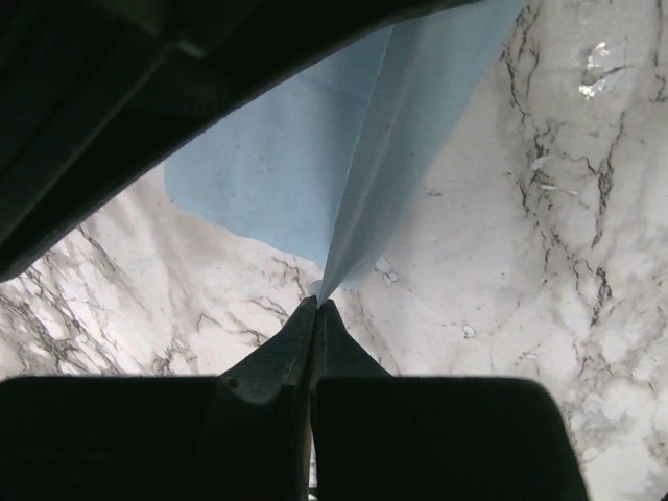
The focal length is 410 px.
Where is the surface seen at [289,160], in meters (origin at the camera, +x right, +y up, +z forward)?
(-0.017, 0.035, 0.148)

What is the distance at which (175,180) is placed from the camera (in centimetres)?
16.7

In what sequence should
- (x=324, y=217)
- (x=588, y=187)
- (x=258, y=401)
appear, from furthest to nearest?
(x=324, y=217)
(x=588, y=187)
(x=258, y=401)

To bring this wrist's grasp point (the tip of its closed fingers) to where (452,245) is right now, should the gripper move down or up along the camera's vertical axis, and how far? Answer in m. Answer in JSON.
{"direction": "up", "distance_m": 0.023}

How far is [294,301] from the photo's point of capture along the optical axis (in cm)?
19.5

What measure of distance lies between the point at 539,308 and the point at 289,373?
4.93 inches

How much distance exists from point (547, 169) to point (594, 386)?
0.379ft

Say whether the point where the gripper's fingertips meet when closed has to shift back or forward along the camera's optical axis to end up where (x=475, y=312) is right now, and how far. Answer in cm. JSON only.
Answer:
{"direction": "forward", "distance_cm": 2.6}

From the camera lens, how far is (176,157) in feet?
0.523

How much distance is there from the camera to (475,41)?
4.38 inches

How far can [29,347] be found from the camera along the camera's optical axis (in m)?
0.286

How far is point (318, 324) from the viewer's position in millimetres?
115

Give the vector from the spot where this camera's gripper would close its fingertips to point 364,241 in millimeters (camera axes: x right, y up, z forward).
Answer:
(17, 24, 10)

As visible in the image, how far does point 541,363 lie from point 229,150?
0.163 metres

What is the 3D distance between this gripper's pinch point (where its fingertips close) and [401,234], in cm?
4.3

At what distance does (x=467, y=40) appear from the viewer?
0.111 meters

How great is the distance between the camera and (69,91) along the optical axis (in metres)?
0.039

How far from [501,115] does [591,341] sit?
10.8 cm

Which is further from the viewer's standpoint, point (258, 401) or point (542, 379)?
point (542, 379)

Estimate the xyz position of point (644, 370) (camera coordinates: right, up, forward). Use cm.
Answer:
(13.2, -4.9, 17.4)

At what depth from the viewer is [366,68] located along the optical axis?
122 mm

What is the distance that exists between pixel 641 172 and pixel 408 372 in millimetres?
133

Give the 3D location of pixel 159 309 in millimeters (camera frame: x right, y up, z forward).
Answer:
(-98, -30, 224)

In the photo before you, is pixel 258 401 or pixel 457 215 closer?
pixel 258 401

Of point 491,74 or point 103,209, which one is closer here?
point 491,74

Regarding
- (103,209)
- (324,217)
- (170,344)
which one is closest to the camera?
(324,217)

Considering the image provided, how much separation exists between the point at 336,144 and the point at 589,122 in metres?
0.077
